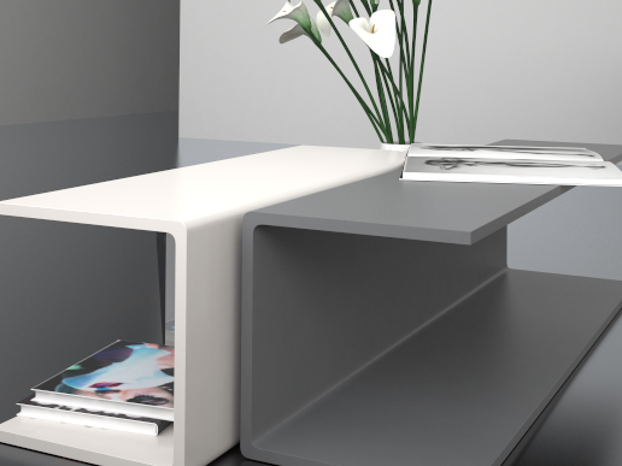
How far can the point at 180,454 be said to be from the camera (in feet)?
4.37

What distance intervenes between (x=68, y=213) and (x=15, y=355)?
0.56 m

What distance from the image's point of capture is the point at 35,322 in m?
2.04

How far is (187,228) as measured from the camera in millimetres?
1286

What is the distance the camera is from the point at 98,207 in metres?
1.37

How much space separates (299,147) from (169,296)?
58 cm

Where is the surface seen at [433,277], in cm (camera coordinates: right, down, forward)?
(23, 8, 205)

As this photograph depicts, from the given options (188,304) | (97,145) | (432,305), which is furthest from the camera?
(97,145)

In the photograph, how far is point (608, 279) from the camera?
2441 millimetres

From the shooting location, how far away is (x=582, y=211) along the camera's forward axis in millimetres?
3538

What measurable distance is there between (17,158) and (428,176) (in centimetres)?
347

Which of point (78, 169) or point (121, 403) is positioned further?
point (78, 169)

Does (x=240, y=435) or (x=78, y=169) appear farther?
(x=78, y=169)

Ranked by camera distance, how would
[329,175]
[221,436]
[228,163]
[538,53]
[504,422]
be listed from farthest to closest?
1. [538,53]
2. [228,163]
3. [329,175]
4. [504,422]
5. [221,436]

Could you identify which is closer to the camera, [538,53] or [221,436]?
[221,436]

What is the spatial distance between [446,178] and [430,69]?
3.68m

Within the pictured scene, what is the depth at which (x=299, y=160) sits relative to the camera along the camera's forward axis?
1965 mm

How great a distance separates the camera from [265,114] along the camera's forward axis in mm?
5749

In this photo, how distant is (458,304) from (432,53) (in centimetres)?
327

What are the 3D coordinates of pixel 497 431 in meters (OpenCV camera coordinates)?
(0.24, 0.26, 1.50)

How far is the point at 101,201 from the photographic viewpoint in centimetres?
143

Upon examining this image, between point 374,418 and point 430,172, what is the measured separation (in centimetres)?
41

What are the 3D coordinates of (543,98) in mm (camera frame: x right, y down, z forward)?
(1098, -638, 5062)
